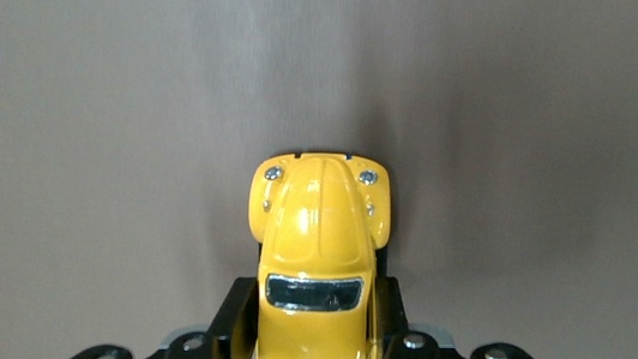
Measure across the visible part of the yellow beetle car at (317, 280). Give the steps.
Physical span ≈ 3.6 cm
Opposite edges: (258, 280), (374, 280)
Apparent span = 374 − 258 = 116 px
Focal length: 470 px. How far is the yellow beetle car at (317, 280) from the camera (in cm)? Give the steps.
Distance from the camera = focal length × physical span / apparent span = 470 × 3.6 / 116 = 14.6 cm
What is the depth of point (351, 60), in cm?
15.7
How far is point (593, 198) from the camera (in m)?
0.16
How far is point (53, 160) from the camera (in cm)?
16.9
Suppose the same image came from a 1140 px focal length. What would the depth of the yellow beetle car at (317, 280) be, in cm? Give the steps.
Distance from the camera = focal length × physical span / apparent span = 1140 × 3.6 / 116 = 35.4 cm
